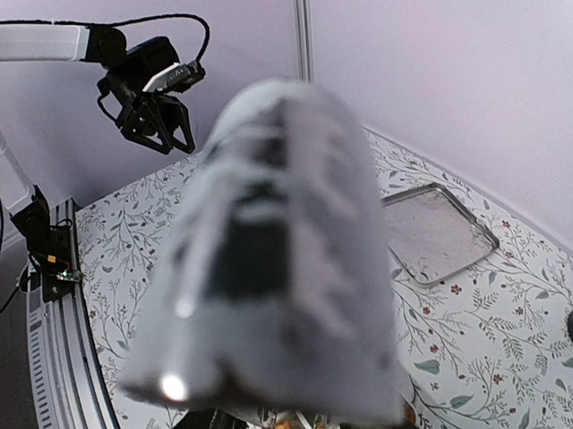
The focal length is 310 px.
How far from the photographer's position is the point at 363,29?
60.4cm

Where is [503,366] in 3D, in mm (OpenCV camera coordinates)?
(272, 194, 283)

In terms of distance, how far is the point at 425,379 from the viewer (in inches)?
11.64

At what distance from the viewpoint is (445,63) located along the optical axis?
1.596ft

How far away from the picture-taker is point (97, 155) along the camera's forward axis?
63.1 cm

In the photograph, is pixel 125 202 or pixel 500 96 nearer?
pixel 500 96

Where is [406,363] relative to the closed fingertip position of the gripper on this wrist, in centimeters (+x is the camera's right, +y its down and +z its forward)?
(14.0, 12.8, 22.2)

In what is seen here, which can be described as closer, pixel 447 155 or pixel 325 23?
pixel 447 155

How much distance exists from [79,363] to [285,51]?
85.2 cm

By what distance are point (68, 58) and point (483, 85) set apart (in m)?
0.69

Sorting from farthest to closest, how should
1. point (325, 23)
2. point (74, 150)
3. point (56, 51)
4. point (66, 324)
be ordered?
1. point (325, 23)
2. point (74, 150)
3. point (66, 324)
4. point (56, 51)

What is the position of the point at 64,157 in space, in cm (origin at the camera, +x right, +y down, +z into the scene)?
(-52.8, -13.0, 58.3)

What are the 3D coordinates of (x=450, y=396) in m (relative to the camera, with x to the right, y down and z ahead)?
(0.189, 0.213, 0.274)

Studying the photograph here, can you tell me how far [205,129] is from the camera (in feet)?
2.52

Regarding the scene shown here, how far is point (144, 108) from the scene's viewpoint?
37.5cm

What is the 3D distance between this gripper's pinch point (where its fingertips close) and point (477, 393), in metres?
0.33

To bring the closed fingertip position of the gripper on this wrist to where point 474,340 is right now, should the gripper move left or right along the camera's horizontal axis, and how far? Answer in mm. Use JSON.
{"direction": "right", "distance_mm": 240}

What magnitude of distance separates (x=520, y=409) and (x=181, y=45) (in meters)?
0.90

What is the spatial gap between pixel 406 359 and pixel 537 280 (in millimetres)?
265

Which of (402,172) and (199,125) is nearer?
(402,172)

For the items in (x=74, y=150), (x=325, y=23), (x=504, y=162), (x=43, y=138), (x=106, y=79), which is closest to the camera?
(x=106, y=79)

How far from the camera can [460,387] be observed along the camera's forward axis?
0.28 meters

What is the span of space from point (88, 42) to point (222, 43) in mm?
393

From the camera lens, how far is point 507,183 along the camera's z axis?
0.48 meters

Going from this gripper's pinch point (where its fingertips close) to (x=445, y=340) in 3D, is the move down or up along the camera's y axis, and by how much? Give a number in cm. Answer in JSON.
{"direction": "down", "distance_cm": 11.0}

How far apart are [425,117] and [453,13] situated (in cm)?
23.4

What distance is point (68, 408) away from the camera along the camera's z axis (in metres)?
0.28
